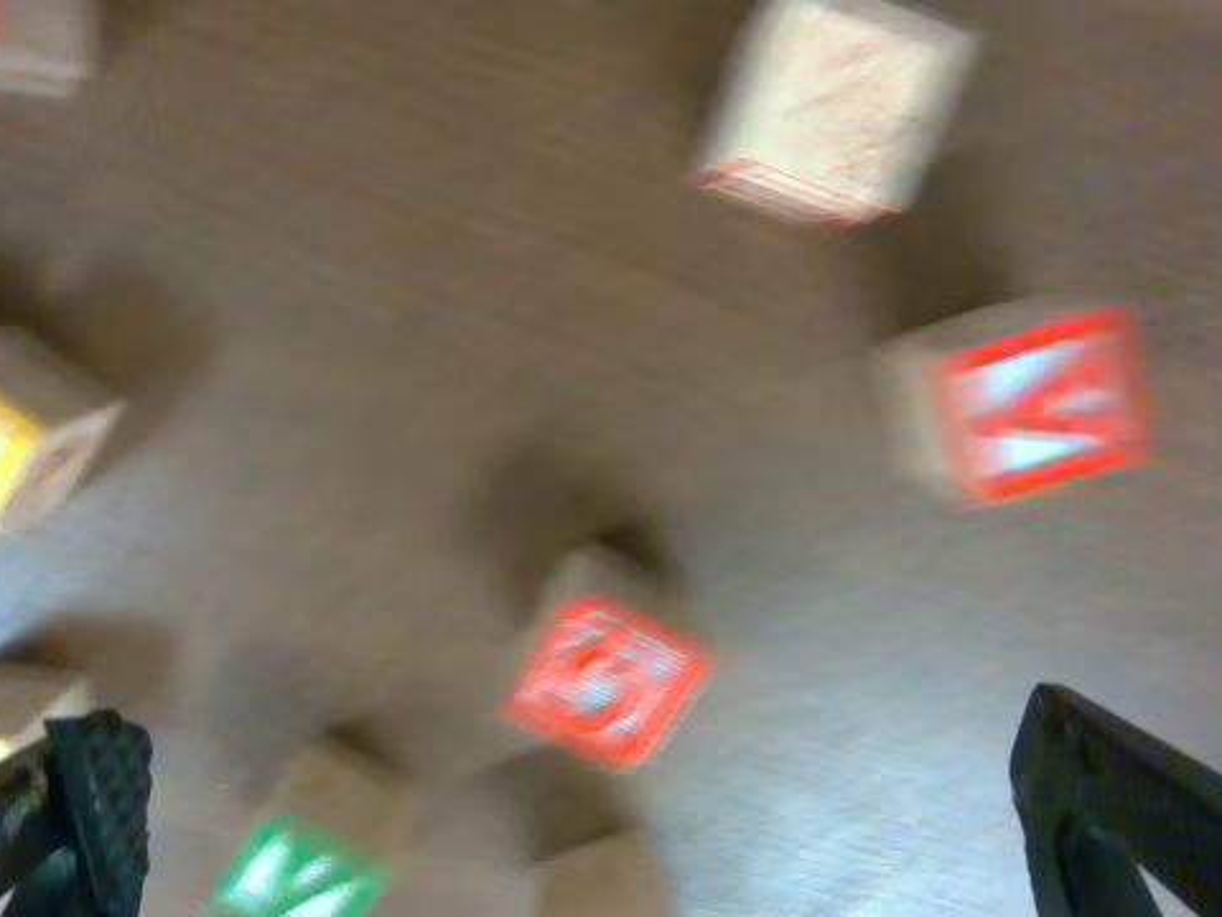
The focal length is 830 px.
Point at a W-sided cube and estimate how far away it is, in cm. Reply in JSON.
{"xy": [1017, 380], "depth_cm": 15.1}
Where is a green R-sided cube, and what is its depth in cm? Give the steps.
Position in the image: (296, 877)
Edge pixels: (235, 867), (383, 867)
Size in the image = 383 − 235 = 148 px
Actual size ≈ 3.3 cm
Distance from the camera = focal length × actual size / size in the image = 830 × 3.3 / 148 = 18.5 cm
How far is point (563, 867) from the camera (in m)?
0.212
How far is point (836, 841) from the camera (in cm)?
21.3
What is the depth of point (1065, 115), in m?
0.168
